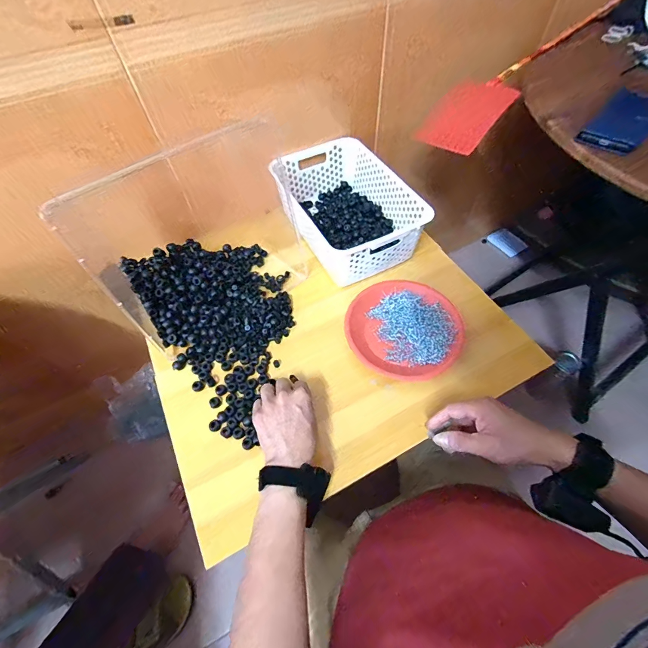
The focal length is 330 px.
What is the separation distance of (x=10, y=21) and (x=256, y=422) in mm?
577

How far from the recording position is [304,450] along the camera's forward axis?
0.41 metres

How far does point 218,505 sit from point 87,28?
0.66m

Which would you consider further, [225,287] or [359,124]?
[359,124]

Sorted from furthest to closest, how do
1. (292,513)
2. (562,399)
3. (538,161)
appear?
1. (538,161)
2. (562,399)
3. (292,513)

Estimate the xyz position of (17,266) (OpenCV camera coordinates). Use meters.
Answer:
(-0.577, -0.109, 0.628)

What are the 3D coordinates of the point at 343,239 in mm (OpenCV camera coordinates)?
(41, -177, 694)

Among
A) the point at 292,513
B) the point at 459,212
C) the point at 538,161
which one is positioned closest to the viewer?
the point at 292,513

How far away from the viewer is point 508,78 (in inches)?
24.38

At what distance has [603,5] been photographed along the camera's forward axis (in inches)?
31.78

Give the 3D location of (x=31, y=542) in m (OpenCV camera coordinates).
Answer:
(-0.660, 0.493, 0.752)

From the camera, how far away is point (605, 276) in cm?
117.9

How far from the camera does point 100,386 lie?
0.93 metres

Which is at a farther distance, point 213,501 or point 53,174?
point 53,174

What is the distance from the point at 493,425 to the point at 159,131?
2.204 ft

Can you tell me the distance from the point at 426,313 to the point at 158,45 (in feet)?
1.91

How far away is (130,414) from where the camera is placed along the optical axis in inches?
37.76

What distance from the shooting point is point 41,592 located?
0.73 m

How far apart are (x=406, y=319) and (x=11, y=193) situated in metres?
0.68

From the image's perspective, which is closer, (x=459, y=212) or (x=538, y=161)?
(x=538, y=161)

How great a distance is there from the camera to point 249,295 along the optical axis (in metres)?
0.62

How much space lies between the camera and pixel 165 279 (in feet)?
1.91

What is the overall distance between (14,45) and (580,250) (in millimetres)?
1519
